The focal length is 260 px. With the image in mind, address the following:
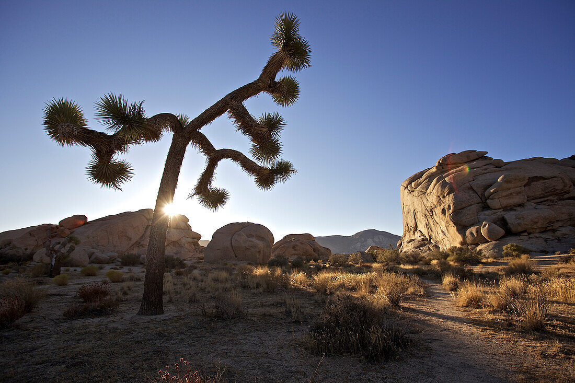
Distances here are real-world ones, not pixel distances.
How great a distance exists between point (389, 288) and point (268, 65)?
7.47 metres

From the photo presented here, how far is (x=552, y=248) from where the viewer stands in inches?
784

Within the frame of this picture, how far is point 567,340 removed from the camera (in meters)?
4.11

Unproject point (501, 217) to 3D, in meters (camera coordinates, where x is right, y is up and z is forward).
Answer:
(19.04, -2.33, 23.27)

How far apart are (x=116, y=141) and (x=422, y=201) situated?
33515mm

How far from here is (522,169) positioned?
25.1m

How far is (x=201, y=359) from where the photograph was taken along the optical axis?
3.91 metres

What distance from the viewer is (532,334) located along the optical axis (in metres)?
4.45

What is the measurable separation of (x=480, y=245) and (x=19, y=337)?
28.2 m

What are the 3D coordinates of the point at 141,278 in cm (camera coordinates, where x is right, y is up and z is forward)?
(-748, -449, 1344)

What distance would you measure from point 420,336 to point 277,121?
7.16m

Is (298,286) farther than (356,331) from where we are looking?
Yes

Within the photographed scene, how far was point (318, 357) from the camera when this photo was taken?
395 cm

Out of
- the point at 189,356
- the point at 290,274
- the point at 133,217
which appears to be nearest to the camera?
the point at 189,356

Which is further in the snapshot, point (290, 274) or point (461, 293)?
point (290, 274)

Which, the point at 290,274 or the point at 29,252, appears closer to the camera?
the point at 290,274

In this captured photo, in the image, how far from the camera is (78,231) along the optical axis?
2934 cm

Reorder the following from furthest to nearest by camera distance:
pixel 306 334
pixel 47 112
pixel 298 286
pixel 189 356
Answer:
pixel 298 286 → pixel 47 112 → pixel 306 334 → pixel 189 356

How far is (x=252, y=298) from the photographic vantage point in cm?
850

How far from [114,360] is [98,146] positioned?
15.8 ft

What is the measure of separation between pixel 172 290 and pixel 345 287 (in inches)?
242

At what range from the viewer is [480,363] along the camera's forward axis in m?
3.57

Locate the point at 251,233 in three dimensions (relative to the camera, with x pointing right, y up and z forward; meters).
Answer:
(-3.42, -4.00, 25.02)
